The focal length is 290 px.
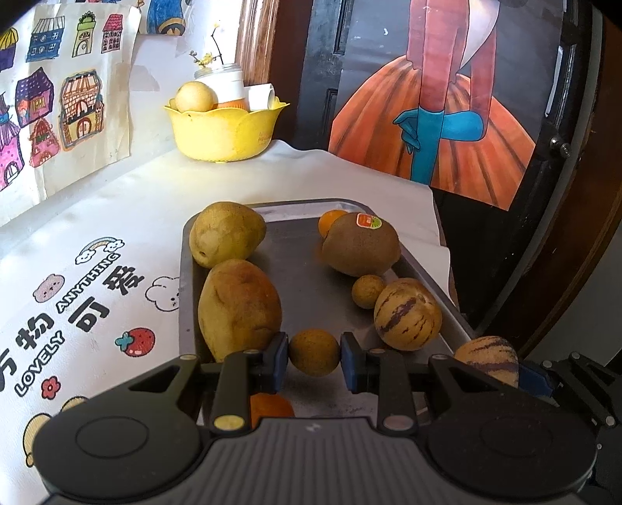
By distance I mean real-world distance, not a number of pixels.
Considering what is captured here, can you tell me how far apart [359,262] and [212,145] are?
30.7 cm

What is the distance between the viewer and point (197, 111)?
336mm

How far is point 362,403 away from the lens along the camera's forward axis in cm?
16.0

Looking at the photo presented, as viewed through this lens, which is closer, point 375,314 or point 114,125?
point 375,314

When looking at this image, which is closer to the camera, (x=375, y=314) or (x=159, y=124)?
(x=375, y=314)

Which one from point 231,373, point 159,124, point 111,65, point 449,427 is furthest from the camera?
point 159,124

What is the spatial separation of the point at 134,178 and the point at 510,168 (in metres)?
0.91

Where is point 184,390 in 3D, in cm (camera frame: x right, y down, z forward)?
(-3.7, 3.4, 7.1)

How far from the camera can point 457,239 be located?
2.762 feet

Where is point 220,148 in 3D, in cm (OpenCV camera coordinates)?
(-14.1, -18.3, 39.4)

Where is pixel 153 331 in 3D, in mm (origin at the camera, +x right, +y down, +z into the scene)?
(-112, 44, 177)

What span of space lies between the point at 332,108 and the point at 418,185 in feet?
1.17

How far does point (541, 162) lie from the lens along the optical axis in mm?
619

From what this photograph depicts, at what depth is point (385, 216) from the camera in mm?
362

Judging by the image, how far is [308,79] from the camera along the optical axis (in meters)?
0.63

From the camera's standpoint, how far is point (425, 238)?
334mm

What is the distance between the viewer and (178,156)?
44.0cm

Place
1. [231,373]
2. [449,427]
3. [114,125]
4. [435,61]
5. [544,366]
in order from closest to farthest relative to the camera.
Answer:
[449,427] → [231,373] → [544,366] → [114,125] → [435,61]

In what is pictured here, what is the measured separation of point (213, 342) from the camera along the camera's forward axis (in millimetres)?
149

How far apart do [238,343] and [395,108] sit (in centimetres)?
71.7

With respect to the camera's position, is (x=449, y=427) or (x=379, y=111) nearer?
(x=449, y=427)

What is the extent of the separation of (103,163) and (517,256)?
114.8cm

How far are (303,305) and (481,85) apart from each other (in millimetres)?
750
